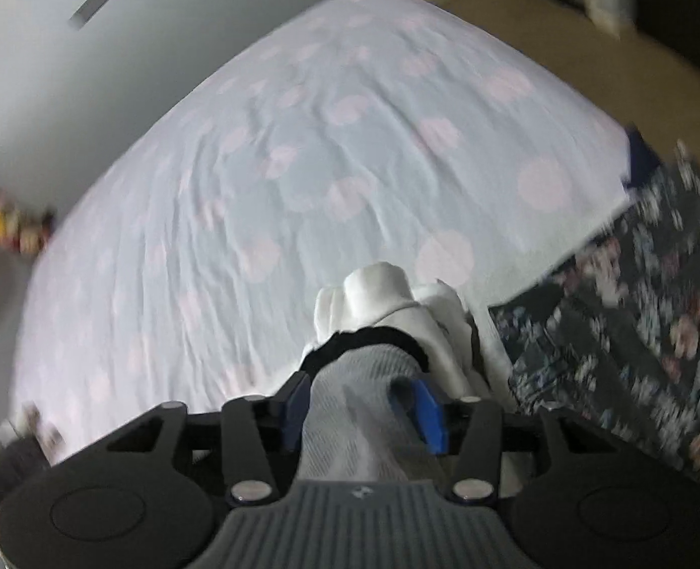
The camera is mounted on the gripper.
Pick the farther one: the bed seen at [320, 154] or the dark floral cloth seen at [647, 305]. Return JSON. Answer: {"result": "bed"}
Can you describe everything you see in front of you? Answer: I'm looking down at what appears to be a bed covered with a pale sheet with pink dots. Grey, black and white cloth is bunched up at my gripper, and a dark floral cloth lies to the right. There is a plain grey surface at the upper left and a brownish area at the upper right.
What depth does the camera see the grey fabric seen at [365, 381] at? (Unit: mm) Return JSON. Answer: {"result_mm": 131}
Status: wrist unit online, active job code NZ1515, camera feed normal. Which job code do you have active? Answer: NZ1515
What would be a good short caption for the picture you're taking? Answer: A robot gripper at a bunch of cloth over a pink-dotted sheet.
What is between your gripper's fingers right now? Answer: Grey ribbed cloth with a black edge
